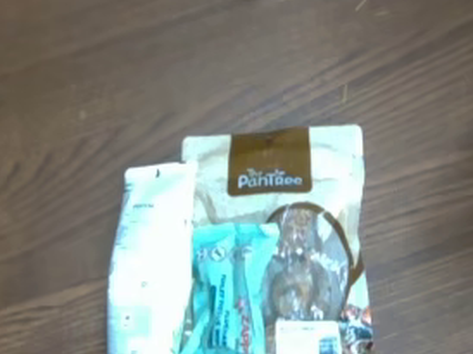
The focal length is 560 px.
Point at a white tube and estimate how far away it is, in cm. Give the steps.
Pixel: (149, 268)
Edge pixels: (107, 299), (187, 302)
Apparent size = √((187 − 107)² + (302 − 299)²) = 80 px
True size ≈ 6.2 cm
Distance = focal length × true size / apparent size = 560 × 6.2 / 80 = 43.4 cm
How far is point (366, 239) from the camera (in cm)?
48.3
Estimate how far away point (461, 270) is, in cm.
47.5
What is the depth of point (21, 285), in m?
0.474
